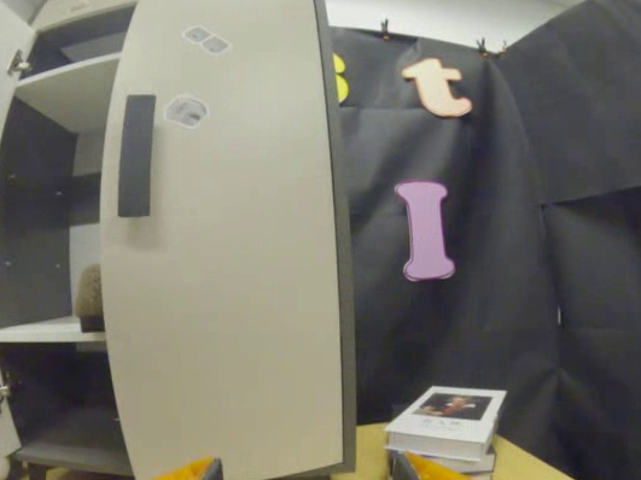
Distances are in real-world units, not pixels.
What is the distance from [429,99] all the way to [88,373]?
1194 mm

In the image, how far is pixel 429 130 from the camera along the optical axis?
41.35 inches

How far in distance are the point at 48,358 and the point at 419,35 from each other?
1512 millimetres

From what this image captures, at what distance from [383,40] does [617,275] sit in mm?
1086

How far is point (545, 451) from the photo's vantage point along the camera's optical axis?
89.6cm

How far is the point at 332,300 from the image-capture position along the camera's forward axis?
0.41 metres

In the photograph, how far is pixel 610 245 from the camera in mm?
804

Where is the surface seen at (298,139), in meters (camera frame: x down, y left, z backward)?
(-0.134, 0.023, -0.432)

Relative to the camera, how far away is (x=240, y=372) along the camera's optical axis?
367 mm

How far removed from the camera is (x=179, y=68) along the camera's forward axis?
1.302ft

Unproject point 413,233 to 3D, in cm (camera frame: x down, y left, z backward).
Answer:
(-2.5, -23.8, -97.2)

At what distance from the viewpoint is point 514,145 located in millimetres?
1066

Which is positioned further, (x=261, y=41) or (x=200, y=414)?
(x=261, y=41)

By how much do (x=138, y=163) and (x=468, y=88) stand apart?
112.0 cm

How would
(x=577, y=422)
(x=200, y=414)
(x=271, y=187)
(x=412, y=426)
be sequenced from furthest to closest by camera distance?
(x=577, y=422) > (x=412, y=426) > (x=271, y=187) > (x=200, y=414)

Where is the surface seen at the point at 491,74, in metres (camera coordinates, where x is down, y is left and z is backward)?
(-0.691, -0.592, -1.141)

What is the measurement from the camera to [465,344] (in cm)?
97.3

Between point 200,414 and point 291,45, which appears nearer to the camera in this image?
point 200,414

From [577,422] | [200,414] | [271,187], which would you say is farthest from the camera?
[577,422]

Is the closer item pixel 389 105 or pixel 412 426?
pixel 412 426

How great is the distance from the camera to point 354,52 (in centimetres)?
111.5

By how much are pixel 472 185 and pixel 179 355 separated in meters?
0.96

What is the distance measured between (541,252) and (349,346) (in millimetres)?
858
